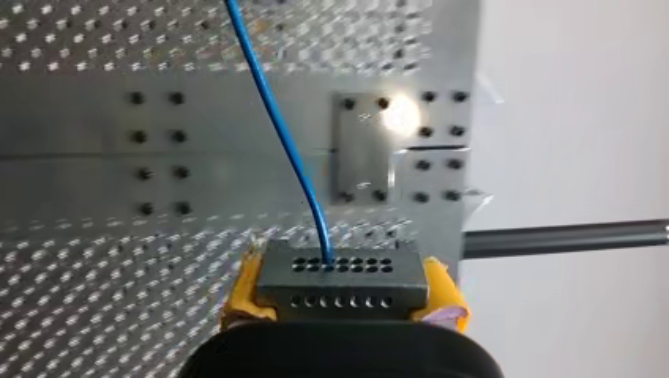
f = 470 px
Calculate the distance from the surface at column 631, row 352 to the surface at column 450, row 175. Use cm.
It comes to 31.8 centimetres.

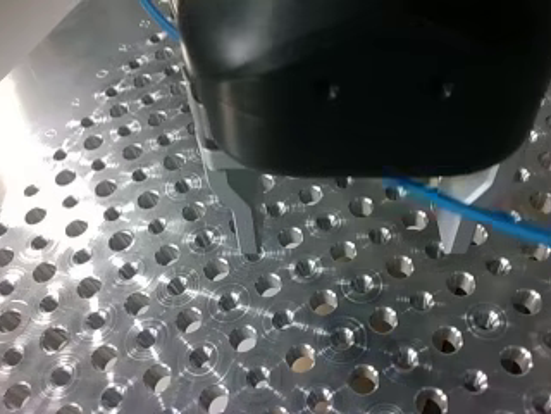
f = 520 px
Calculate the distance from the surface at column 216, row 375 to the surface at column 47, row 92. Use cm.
It comes to 16.9 centimetres.

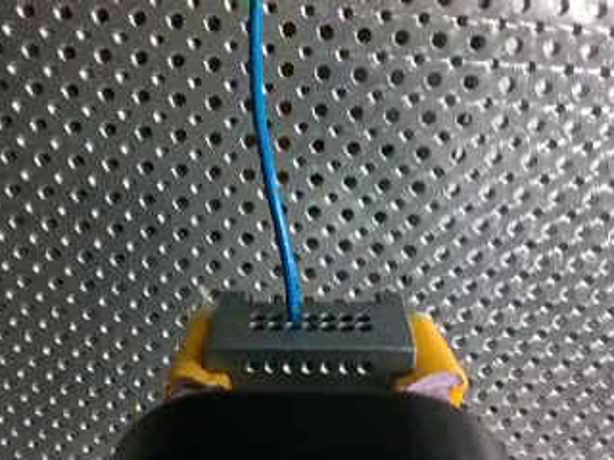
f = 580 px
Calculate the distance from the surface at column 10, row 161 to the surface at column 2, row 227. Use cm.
It comes to 4.2 centimetres.

